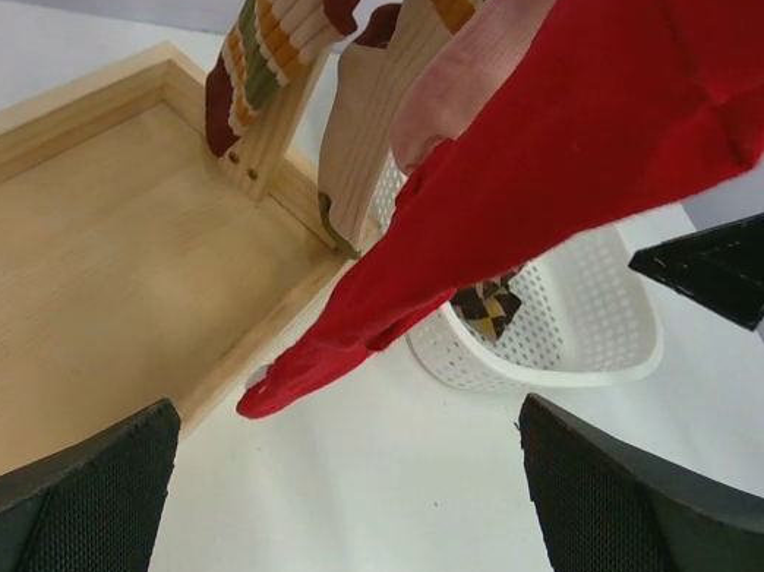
[request] Along the approach vector, what's the offset from the TCP to the pale pink sock located at (483, 53)? Report lengths in centimetres.
[reply] 17.1 cm.
[request] How far laterally do the gripper fingers have to travel to be aligned with the pale pink sock located at (483, 53)? Report lengths in centimetres.
[reply] Right by 6.0 cm.
